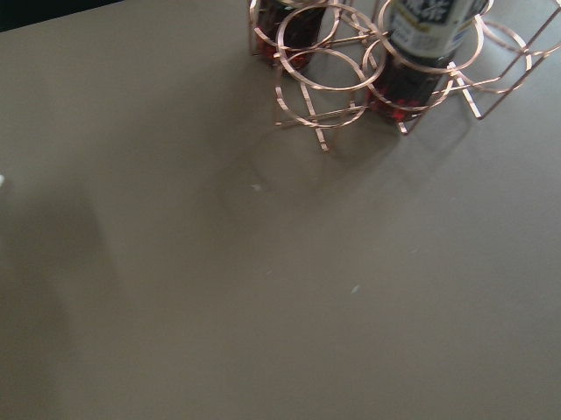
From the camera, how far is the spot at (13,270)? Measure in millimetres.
343 mm.
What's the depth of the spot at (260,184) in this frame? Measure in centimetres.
39.8 cm.
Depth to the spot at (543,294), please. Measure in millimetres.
403 mm.
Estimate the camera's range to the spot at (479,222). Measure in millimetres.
418 mm.
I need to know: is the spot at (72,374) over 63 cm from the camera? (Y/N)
N.
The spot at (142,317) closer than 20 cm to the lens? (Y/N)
N.
